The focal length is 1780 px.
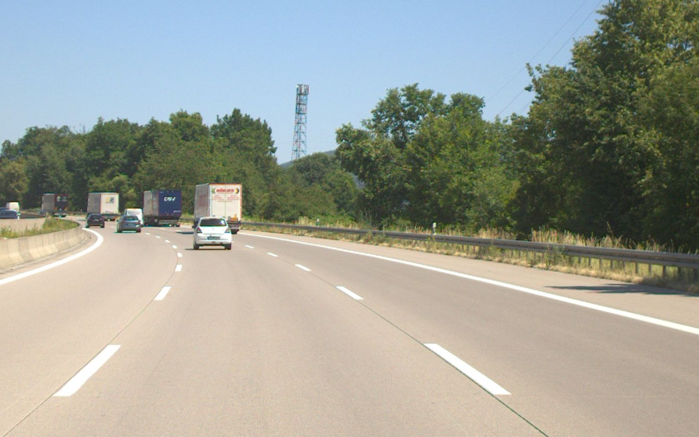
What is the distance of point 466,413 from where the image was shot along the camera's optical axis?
13.9m

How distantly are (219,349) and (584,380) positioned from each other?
203 inches

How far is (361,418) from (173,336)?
29.9ft

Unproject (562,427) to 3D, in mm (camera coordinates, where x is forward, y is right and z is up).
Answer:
(12975, 1547, -1511)

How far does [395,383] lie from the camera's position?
53.6 feet

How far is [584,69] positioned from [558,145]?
1241cm

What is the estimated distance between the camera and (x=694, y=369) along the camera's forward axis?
18.1m

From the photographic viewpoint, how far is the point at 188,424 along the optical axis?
1305 centimetres

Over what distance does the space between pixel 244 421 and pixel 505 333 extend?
10.5 meters

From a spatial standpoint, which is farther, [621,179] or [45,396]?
[621,179]

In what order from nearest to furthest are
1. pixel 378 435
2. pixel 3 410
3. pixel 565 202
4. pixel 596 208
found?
pixel 378 435
pixel 3 410
pixel 596 208
pixel 565 202

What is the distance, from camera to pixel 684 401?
48.8ft

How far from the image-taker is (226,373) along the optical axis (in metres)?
17.4

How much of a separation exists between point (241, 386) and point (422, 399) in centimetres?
187

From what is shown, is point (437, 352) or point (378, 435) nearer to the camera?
point (378, 435)

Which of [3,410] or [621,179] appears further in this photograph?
[621,179]

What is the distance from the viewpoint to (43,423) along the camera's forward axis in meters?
13.2

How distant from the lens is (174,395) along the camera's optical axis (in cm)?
1521

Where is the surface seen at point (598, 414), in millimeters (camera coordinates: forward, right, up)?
(13824, 1925, -1510)

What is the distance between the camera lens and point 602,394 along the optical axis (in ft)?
50.8

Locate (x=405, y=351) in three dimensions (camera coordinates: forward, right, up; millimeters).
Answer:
(20150, 630, -1490)

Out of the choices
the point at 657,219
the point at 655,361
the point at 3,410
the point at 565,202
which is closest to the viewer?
the point at 3,410

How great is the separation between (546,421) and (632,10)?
51790 mm
